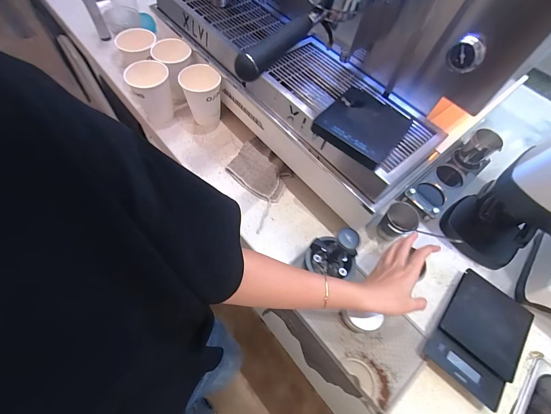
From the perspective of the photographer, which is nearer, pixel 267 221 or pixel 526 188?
pixel 526 188

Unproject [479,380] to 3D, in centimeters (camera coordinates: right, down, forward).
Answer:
(31.2, 26.6, 41.9)

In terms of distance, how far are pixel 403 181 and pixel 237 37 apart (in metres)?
0.437

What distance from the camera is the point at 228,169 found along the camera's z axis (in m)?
0.596

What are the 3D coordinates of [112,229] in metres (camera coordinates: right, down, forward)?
(-0.122, 0.017, 0.203)

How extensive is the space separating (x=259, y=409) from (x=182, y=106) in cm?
107.4

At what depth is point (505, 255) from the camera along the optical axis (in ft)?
1.701

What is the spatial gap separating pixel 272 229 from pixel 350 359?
0.258m

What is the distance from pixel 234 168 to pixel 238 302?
331mm

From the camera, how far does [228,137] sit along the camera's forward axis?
2.107 feet

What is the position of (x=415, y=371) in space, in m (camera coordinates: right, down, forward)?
(0.222, 0.262, 0.437)

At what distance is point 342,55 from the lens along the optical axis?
522 millimetres

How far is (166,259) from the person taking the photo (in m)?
0.223

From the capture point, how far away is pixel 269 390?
1043mm

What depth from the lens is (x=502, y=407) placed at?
42.2cm

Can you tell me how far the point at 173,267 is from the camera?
229 millimetres

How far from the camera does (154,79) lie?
565mm

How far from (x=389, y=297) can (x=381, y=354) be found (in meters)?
0.141

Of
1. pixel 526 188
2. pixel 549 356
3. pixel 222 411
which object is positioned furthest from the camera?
pixel 222 411

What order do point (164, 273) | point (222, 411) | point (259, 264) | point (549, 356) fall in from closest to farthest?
1. point (164, 273)
2. point (259, 264)
3. point (549, 356)
4. point (222, 411)

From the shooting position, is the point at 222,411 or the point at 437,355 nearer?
the point at 437,355

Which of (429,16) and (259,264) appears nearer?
(259,264)

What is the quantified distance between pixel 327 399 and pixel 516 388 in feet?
2.405
